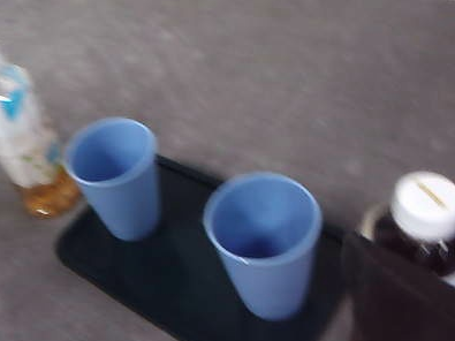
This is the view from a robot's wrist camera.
To line up with the dark bottle seen at (426,213), the gripper must shift right.
